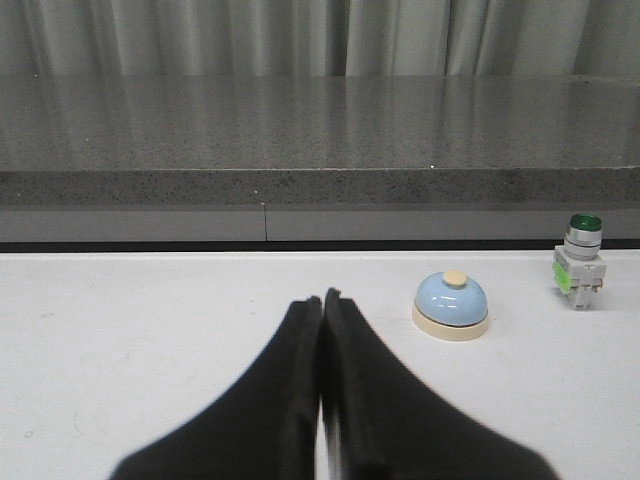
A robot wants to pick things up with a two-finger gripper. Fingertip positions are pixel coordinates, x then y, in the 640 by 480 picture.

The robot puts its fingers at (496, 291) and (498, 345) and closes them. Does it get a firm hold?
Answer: No

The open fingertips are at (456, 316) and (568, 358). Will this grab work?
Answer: No

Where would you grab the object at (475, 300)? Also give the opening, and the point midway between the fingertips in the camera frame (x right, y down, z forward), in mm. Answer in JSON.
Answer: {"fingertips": [[402, 294], [502, 324]], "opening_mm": 86, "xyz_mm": [111, 78, 422]}

